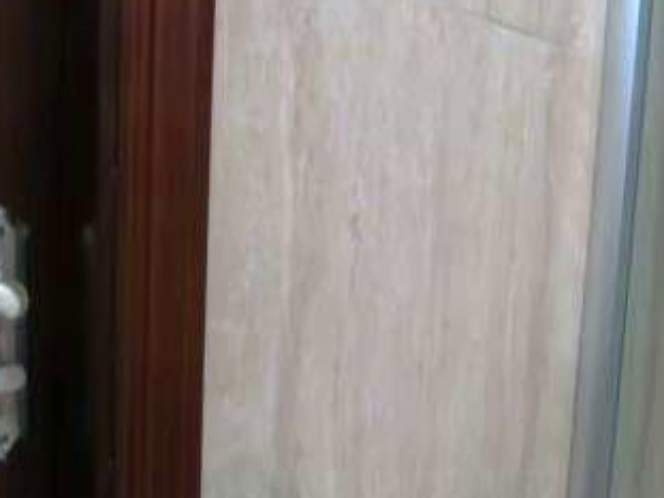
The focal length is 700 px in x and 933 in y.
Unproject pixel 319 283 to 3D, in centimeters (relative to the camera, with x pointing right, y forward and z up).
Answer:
(-1.0, 61.8, -2.3)

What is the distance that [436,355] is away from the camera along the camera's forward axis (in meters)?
0.698

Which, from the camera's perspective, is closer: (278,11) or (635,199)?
(278,11)

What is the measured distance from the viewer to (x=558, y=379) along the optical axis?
807mm

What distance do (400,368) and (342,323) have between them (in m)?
0.078

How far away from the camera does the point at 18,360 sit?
0.570 meters

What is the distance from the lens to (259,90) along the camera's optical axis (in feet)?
1.894

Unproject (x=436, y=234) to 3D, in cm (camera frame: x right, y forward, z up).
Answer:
(10.5, 68.7, 1.1)

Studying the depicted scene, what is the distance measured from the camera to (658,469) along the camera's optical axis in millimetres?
760

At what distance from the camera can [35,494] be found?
23.16 inches

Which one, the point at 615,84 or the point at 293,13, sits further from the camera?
the point at 615,84

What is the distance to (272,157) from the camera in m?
0.586

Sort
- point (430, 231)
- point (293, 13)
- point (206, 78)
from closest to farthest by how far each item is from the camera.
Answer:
point (206, 78) → point (293, 13) → point (430, 231)

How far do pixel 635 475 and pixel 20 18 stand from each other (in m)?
0.716

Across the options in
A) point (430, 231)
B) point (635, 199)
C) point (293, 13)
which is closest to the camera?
point (293, 13)

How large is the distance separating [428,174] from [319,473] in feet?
0.779

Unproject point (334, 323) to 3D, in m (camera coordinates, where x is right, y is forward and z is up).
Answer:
(0.003, 0.629, -0.051)

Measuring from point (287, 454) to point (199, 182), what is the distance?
19.8cm

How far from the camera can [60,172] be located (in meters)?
0.579

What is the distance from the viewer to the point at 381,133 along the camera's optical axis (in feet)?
2.112

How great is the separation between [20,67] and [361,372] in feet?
1.120

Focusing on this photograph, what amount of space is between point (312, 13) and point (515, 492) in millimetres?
462

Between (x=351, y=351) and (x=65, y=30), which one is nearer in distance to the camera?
(x=65, y=30)
